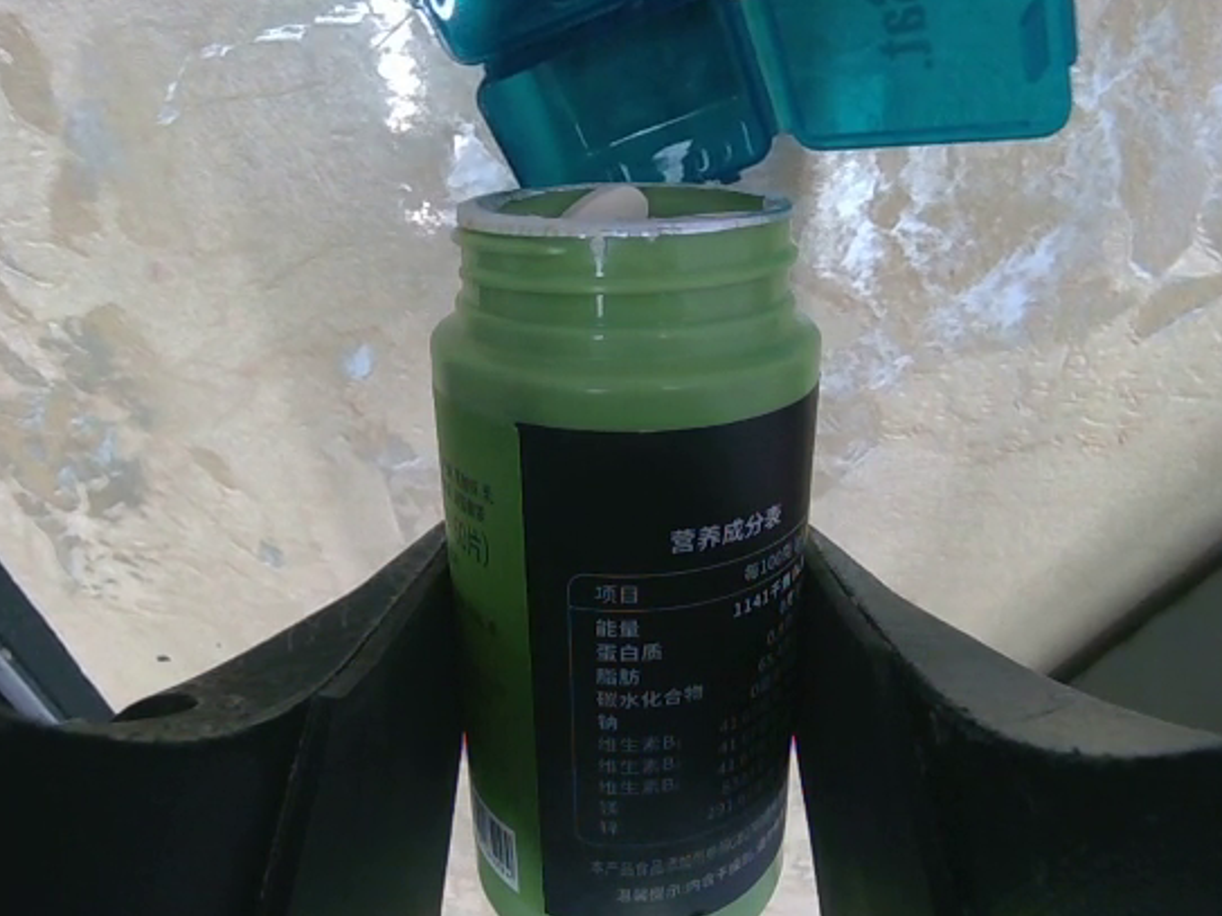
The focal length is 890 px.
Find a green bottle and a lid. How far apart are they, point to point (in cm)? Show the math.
Green bottle: at (629, 358), depth ≈ 9.2 cm
Lid: at (928, 28), depth ≈ 10.6 cm
Gap across the image ≈ 5.5 cm
Depth gap = 10.6 − 9.2 = 1.4 cm
Straight-line distance = √(gap across the image² + depth gap²) = √(5.5² + 1.4²) = 5.7 cm
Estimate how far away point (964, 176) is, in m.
0.157
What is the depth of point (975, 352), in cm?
18.1
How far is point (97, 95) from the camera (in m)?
0.147
